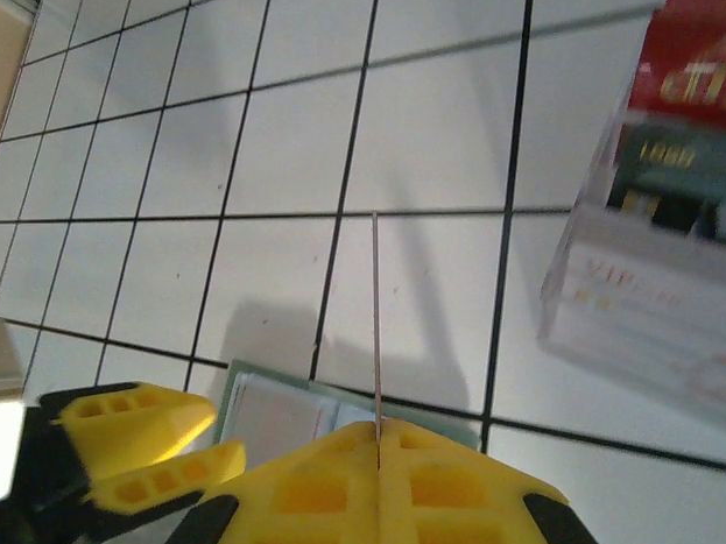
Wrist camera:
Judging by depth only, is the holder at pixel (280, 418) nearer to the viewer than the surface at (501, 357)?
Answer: Nope.
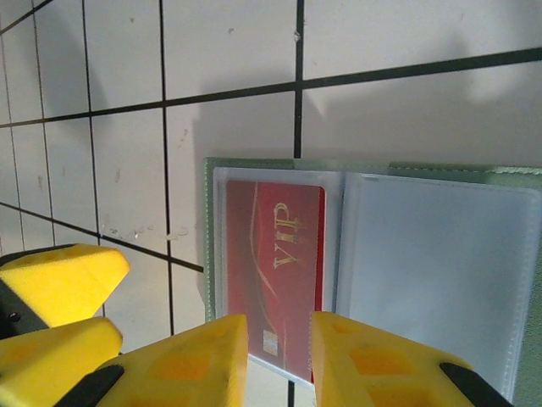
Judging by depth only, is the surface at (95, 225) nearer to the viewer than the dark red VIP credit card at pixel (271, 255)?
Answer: Nope.
